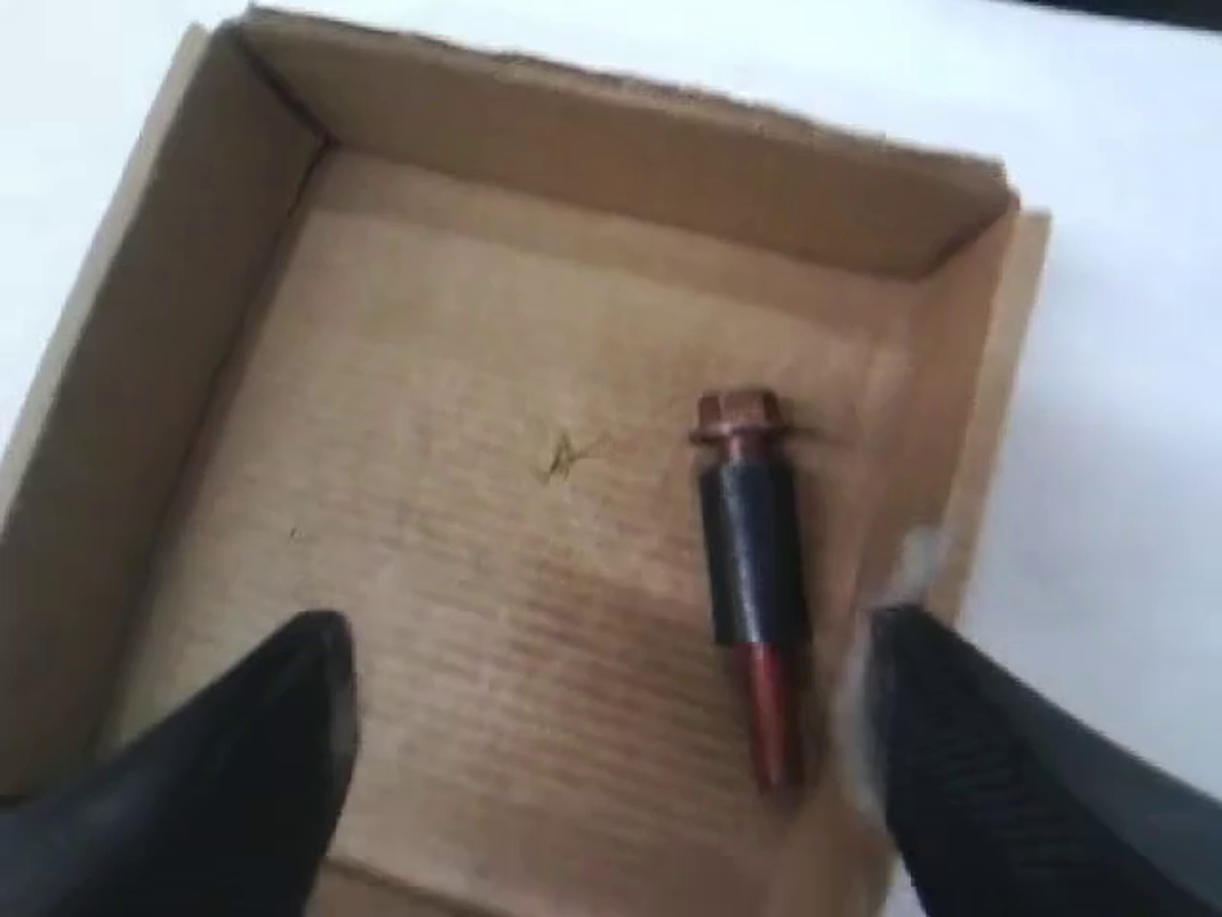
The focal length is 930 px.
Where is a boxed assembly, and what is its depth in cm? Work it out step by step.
Position in the image: (749, 558)
Endpoints: (737, 390), (782, 788)
Apparent span = √((782 − 737)² + (788 − 390)²) = 401 px
Actual span ≈ 7.2 cm
Depth = focal length × actual span / apparent span = 930 × 7.2 / 401 = 16.7 cm
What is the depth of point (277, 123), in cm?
19.1
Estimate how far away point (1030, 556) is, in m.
0.177
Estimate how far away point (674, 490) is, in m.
0.182
